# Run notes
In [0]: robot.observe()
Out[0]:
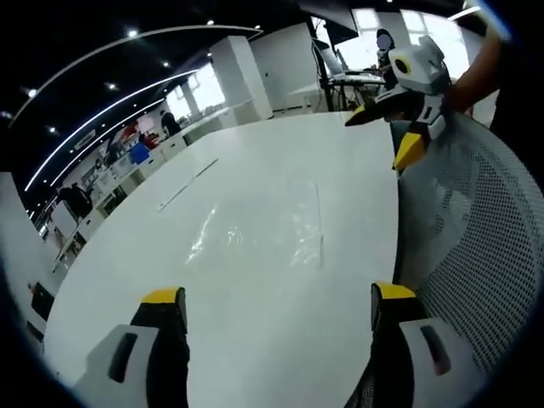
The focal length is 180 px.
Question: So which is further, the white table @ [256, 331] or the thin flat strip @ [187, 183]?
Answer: The thin flat strip

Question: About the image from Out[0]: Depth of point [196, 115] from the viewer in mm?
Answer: 4495 mm

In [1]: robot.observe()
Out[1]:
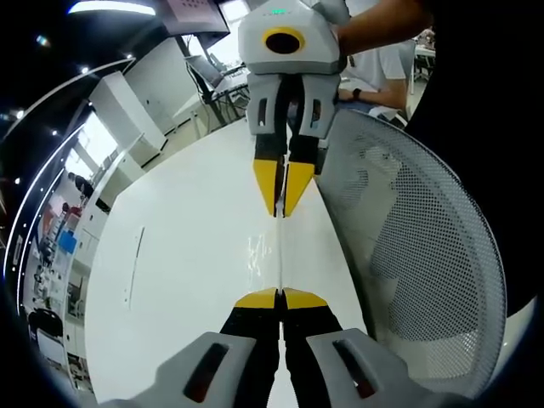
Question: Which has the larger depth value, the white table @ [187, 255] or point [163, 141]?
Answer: Point [163, 141]

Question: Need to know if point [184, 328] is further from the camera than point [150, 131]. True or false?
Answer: False

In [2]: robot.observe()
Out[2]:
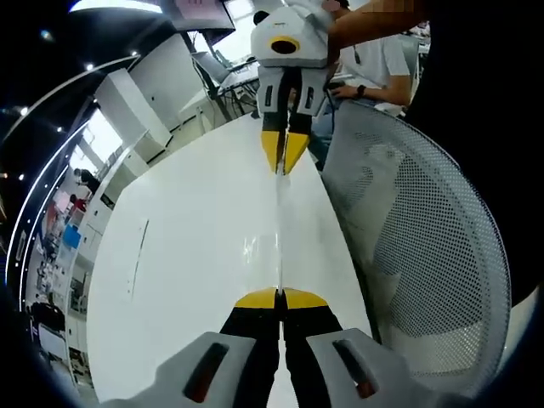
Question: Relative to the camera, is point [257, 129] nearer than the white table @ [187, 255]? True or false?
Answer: False

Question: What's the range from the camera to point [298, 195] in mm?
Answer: 361 mm

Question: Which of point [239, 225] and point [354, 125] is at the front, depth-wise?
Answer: Point [354, 125]

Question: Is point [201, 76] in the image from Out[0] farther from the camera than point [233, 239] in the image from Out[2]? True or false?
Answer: True

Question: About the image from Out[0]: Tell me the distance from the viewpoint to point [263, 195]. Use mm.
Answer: 370 mm

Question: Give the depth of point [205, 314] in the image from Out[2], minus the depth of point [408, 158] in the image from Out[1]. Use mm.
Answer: 99 mm

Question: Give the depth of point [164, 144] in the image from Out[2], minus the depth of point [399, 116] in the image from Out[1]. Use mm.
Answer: 2440 mm

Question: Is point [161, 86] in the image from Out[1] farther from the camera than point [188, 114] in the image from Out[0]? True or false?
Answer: False

